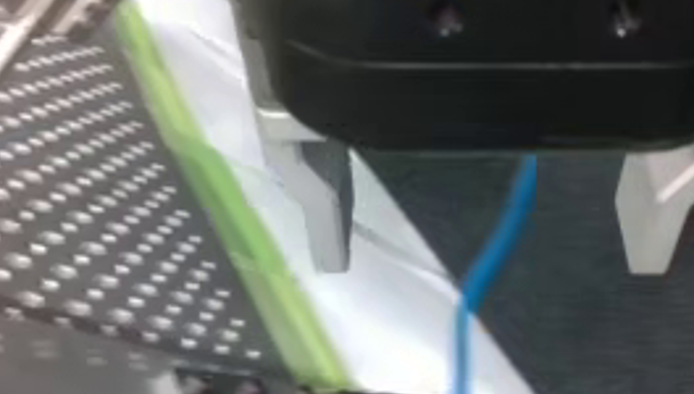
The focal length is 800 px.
What's the distance to the spot at pixel (114, 45) from the camera position?
A. 16 centimeters
B. 38 centimeters
C. 57 centimeters
D. 25 centimeters

C

please estimate depth for the spot at pixel (51, 1)
A. 14 centimeters
B. 23 centimeters
C. 67 centimeters
D. 40 centimeters

B

depth from camera for the spot at pixel (600, 376)
A. 65 centimeters
B. 42 centimeters

A

